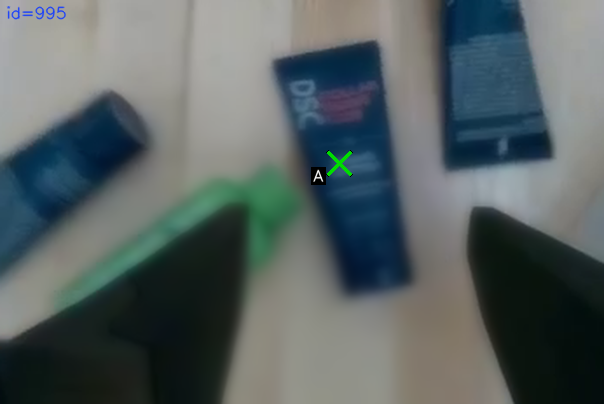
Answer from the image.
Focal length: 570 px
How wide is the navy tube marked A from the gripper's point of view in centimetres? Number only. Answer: 3.3
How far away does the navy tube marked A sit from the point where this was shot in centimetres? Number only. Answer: 22.0
